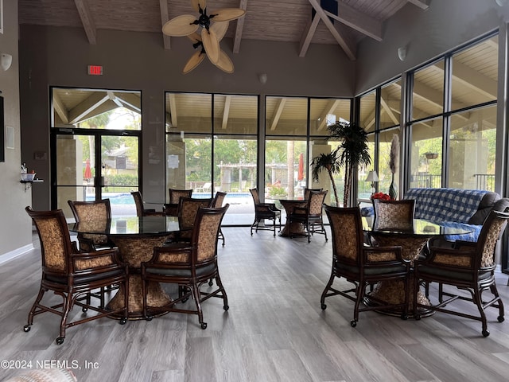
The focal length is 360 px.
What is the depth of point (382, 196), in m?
5.566
